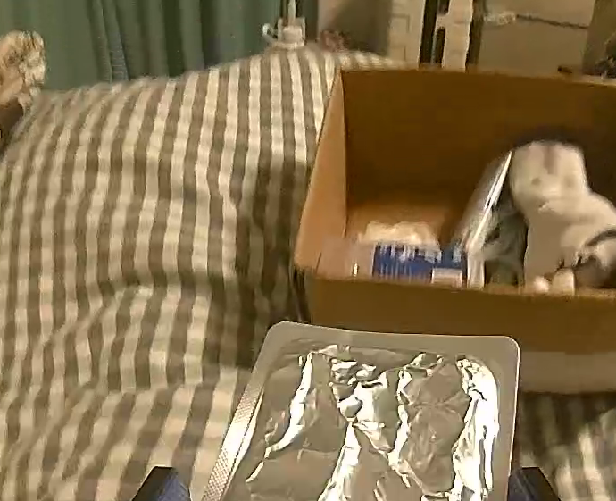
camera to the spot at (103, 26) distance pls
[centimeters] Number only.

190.8

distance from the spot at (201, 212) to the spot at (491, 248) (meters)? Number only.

0.190

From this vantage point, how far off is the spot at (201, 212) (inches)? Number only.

13.7

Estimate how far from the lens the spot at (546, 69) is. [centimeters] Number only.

168.6

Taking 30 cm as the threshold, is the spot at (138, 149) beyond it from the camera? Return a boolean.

True

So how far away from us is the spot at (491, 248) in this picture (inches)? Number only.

13.8

